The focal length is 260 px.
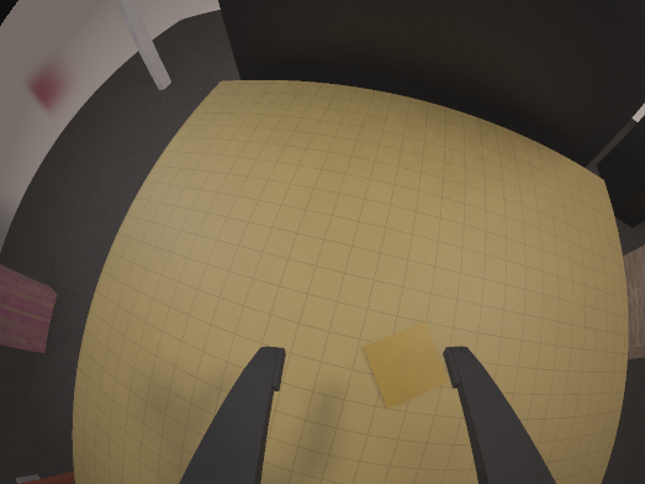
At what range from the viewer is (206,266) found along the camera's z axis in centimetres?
20.6

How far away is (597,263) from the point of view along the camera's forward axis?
0.567 ft

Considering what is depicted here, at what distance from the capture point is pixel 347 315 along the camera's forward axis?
0.18 meters

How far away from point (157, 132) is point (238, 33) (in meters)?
1.87

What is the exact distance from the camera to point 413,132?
0.820 ft

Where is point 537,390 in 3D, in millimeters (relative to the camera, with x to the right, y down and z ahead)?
(176, 123, 138)

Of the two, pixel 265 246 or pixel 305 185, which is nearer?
pixel 265 246

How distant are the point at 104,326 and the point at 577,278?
0.48 m

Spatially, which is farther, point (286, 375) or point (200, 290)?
point (200, 290)

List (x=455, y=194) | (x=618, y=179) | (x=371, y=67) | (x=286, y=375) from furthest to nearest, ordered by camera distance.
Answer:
(x=618, y=179)
(x=371, y=67)
(x=455, y=194)
(x=286, y=375)

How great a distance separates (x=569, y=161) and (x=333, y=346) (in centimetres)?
38.5

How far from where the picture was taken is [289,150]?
249 millimetres

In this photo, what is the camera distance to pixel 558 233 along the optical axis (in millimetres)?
192

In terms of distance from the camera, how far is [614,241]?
180 millimetres

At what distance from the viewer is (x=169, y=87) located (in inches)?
76.99

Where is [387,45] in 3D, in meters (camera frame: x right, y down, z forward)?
(0.078, -0.262, 0.270)

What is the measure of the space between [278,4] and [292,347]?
1.320 ft
